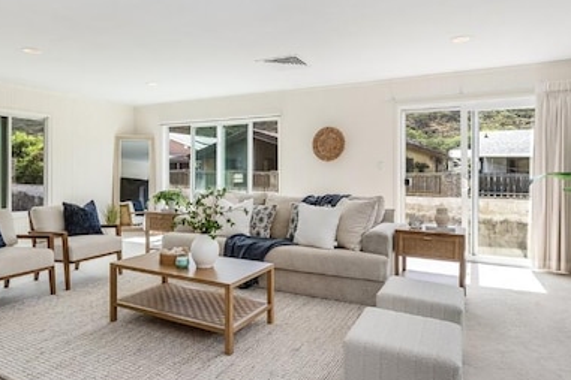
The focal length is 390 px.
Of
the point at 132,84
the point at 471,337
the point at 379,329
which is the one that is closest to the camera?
the point at 379,329

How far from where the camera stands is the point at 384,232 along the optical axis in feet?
12.7

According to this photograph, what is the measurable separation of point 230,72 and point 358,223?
8.23ft

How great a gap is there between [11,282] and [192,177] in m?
3.53

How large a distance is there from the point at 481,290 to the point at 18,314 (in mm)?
4253

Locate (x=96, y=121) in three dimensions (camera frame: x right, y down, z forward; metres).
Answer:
(-3.37, -1.23, 6.69)

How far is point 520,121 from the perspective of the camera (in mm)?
4960

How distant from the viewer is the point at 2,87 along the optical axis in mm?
5209

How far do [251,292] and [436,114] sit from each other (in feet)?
11.2

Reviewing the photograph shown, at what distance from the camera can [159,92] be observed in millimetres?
6110

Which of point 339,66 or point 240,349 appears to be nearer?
point 240,349

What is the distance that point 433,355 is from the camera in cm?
175

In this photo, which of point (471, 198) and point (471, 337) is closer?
point (471, 337)

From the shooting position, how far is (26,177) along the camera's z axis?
5.73 meters

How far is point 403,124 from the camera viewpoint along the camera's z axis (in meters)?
5.44

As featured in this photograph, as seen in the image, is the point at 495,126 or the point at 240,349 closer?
the point at 240,349

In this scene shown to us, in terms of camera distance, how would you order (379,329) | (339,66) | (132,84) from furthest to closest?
(132,84)
(339,66)
(379,329)

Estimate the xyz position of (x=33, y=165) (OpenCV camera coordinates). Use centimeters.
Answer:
(-391, -39, 580)

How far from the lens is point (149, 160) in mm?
7340

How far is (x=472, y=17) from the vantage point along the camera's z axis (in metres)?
3.18

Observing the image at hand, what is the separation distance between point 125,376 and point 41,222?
2659 mm

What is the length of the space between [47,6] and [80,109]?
157 inches

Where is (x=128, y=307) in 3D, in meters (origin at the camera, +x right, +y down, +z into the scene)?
(-1.23, 0.91, 3.01)
